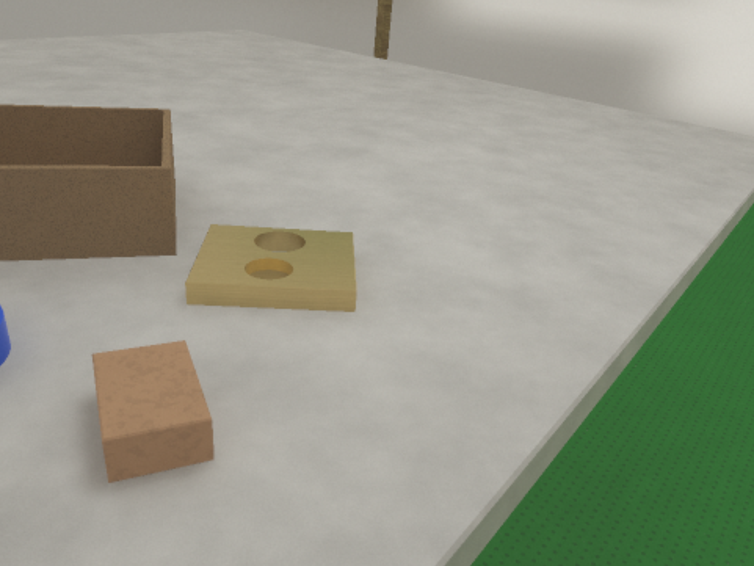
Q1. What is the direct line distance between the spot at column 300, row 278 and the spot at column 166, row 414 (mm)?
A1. 152 millimeters

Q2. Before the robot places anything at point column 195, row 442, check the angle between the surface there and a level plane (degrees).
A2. 90°

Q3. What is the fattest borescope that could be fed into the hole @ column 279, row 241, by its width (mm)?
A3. 35 millimeters

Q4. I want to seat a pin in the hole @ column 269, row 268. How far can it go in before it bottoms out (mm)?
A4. 8 millimeters

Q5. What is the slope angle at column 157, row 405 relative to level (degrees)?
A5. 0°

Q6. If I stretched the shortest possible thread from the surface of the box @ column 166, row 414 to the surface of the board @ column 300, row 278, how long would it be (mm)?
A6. 74 millimeters

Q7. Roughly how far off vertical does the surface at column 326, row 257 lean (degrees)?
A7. 90°

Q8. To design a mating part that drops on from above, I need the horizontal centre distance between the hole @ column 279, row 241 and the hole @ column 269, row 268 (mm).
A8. 43 millimeters

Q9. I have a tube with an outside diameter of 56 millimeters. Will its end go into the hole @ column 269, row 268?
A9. no

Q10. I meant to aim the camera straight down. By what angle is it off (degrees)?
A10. 63°

